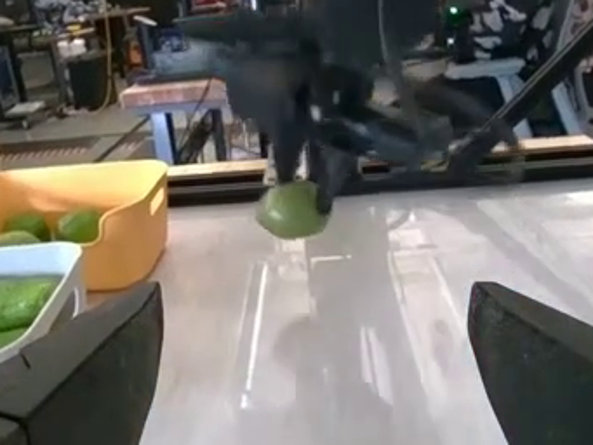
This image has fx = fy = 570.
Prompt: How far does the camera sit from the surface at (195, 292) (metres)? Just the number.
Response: 0.469

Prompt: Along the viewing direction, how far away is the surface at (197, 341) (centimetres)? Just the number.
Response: 40.4

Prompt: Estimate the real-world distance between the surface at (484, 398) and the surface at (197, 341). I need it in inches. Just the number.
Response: 7.7

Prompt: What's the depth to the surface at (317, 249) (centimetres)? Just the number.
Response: 53.0

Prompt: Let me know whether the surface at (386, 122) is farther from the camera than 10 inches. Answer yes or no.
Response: yes

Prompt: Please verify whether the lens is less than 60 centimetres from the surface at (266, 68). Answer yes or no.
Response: yes

